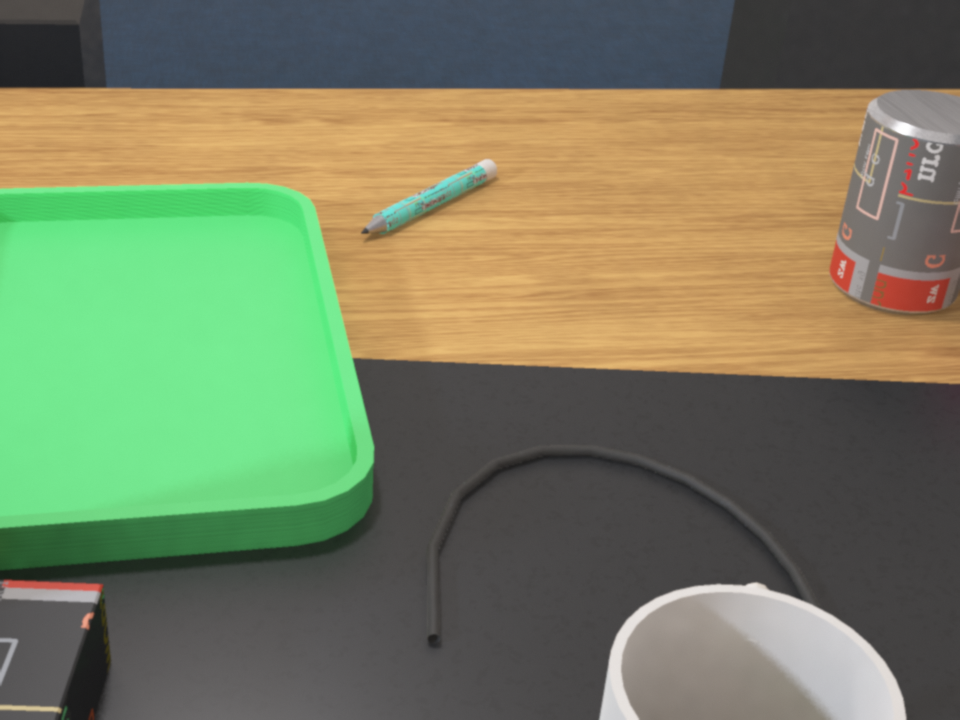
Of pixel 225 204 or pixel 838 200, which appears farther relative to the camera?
pixel 838 200

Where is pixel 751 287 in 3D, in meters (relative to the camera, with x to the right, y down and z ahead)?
(0.158, -0.042, 0.765)

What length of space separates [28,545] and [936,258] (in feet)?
1.625

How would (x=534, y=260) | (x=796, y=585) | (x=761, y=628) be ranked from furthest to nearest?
(x=534, y=260) > (x=796, y=585) > (x=761, y=628)

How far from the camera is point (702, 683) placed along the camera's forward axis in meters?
0.392

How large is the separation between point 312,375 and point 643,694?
305 millimetres

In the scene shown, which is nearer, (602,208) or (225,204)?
(225,204)

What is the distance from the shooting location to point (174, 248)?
74.6cm

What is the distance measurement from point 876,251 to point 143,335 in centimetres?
40.0

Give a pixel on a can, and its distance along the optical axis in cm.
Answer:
(903, 207), 71.4 cm

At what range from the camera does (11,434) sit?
0.586 meters

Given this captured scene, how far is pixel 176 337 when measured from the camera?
66.5cm

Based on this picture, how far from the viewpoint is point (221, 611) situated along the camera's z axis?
504mm

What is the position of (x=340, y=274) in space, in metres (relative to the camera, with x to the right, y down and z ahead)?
(-0.079, -0.048, 0.743)

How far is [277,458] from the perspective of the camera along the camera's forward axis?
585 millimetres

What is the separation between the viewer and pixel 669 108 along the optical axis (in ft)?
3.298

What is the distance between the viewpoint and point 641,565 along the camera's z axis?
54.5 centimetres

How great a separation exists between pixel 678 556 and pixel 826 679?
0.179 metres
